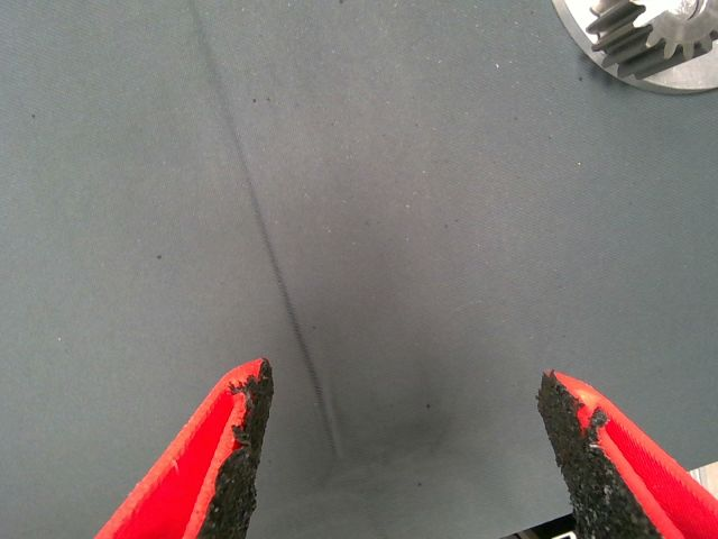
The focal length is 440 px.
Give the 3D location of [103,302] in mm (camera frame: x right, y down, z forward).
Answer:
(-105, 11, 172)

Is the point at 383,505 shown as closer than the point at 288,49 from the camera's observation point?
No

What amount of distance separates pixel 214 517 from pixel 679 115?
0.759 ft

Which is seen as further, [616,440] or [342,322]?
[342,322]

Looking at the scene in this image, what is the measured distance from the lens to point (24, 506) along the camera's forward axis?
0.587 ft

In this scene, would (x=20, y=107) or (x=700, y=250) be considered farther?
(x=700, y=250)

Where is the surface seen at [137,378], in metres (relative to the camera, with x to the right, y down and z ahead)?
(-0.094, 0.043, 0.178)

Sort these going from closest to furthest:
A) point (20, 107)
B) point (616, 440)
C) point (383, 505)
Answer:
point (616, 440) → point (20, 107) → point (383, 505)

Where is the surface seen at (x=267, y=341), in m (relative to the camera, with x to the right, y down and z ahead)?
(-0.041, 0.028, 0.182)

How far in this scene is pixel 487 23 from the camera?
176mm

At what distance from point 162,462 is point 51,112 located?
0.509ft

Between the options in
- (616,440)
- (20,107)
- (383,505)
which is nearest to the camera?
(616,440)

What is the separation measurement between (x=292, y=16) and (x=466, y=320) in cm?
14.2

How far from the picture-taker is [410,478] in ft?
0.65

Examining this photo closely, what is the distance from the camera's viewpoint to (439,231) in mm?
185

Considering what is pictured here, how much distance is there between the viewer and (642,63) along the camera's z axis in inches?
6.81

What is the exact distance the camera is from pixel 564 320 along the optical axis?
0.20m

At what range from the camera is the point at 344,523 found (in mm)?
198

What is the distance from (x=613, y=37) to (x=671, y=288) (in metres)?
0.12

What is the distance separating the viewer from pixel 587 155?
0.620 feet

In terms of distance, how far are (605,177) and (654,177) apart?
0.080ft

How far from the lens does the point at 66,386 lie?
0.17 m

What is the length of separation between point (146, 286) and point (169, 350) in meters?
0.03
